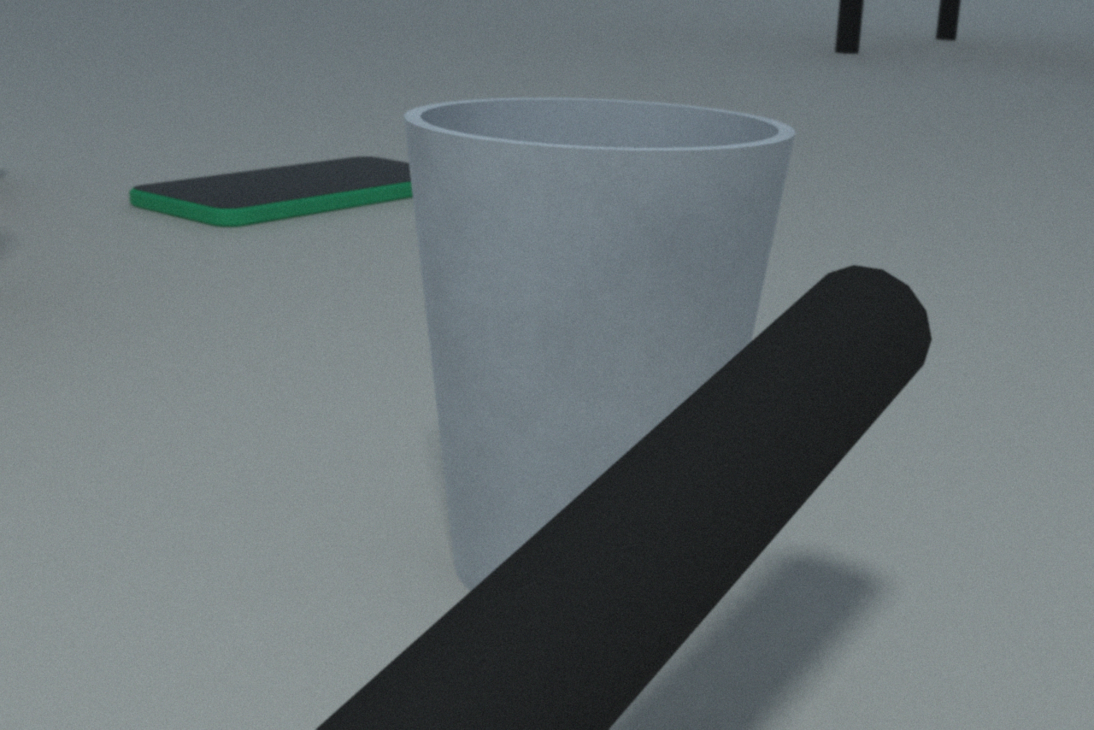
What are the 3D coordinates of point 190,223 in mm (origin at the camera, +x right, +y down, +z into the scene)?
(-153, -61, 603)

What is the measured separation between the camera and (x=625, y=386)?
0.813 feet

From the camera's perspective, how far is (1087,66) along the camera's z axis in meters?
1.62

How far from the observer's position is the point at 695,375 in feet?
0.83

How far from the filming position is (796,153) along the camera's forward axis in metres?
0.87

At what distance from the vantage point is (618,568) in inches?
6.22

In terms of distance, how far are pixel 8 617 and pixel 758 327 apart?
0.28 metres

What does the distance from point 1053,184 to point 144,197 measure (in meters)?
0.49

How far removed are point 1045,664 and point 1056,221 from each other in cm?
46.7

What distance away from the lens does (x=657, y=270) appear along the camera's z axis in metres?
0.24

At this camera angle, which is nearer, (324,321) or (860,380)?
(860,380)

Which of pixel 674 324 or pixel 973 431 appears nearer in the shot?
pixel 674 324

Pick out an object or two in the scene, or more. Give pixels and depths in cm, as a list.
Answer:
- phone [278, 191]: 63.6 cm

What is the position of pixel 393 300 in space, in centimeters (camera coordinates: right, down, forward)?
(-5.4, -2.3, 49.2)

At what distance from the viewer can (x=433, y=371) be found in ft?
0.90

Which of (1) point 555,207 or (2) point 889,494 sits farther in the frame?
(2) point 889,494

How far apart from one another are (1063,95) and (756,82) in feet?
0.91

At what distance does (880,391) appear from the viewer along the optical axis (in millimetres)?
209
